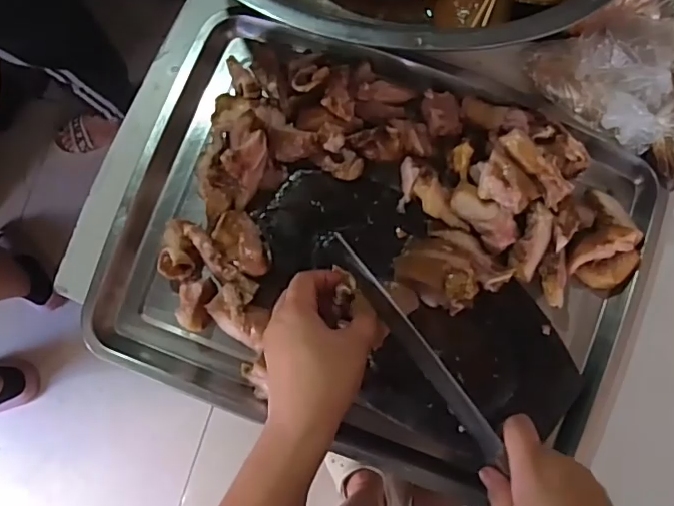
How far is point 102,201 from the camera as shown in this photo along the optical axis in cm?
52.5

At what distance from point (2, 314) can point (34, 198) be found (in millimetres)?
289

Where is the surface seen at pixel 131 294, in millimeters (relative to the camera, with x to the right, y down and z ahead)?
(-177, 32, 511)

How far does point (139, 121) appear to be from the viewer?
537 mm

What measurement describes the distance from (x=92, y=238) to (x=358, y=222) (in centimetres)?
23.5

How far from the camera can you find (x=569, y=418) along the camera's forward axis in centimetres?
47.0

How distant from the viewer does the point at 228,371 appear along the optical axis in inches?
19.73

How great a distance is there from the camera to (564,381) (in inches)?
18.61

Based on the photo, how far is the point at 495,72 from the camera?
1.728 ft

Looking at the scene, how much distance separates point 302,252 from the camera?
1.632ft

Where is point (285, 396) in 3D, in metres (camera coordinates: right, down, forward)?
(-0.033, 0.093, 0.389)

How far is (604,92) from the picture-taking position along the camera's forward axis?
45.6cm

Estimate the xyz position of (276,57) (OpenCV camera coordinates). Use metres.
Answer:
(-0.051, -0.173, 0.517)

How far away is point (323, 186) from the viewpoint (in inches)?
19.94
